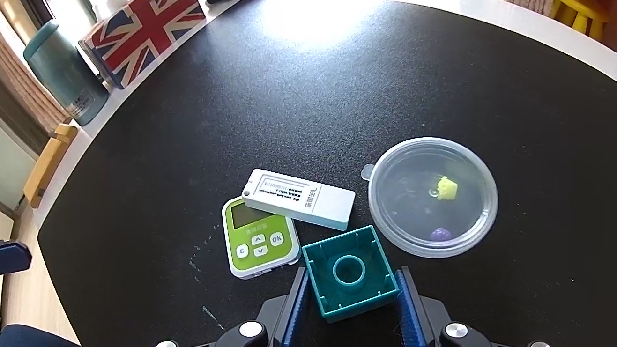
whats closer to the camera the green-and-white timer or the Union Jack tissue box
Answer in JSON.
Answer: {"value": "green-and-white timer"}
Tell me how wide the teal hollow block is. Report lengths in centimetres. Round it. Answer in JSON.
Answer: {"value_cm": 3}
what depth is the black table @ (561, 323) at
Report lengths in centimetres. Round it. Answer in JSON.
Answer: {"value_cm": 11}
Tell me the distance from the viewpoint to the teal hollow block. Report lengths in centimetres. Round it. Answer in JSON.
Answer: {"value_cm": 12}
